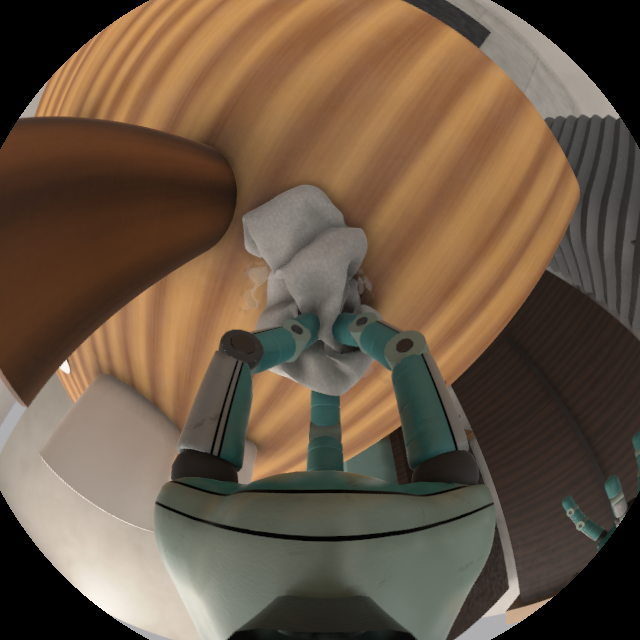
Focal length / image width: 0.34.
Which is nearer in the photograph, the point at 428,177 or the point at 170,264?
the point at 170,264

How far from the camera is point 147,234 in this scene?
5.5cm

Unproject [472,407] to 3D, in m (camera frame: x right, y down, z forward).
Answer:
(0.964, 0.553, 1.070)

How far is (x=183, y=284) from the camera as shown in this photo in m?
0.158

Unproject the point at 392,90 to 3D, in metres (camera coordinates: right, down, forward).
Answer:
(0.048, -0.152, 0.081)

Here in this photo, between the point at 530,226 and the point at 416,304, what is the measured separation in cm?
14.3

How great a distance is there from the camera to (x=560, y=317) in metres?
0.683

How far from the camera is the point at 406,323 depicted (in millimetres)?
175

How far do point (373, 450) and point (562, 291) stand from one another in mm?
1801

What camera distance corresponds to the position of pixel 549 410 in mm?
584

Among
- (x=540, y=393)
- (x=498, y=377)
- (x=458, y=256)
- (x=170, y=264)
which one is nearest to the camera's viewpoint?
(x=170, y=264)

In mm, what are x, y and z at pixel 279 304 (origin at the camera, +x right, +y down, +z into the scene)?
(-28, -11, 148)

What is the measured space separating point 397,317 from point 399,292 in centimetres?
2.3

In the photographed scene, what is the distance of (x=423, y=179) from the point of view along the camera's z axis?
115 mm

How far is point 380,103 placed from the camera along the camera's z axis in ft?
0.289

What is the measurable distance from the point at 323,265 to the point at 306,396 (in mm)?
159

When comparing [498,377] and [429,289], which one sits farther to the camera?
[498,377]

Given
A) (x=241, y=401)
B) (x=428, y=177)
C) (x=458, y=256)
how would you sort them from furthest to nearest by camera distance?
1. (x=458, y=256)
2. (x=428, y=177)
3. (x=241, y=401)

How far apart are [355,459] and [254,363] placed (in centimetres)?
172.0

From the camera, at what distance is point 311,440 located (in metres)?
0.107

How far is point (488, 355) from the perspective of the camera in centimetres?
112.2

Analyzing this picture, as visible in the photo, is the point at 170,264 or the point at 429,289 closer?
the point at 170,264

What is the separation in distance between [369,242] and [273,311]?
0.080 meters
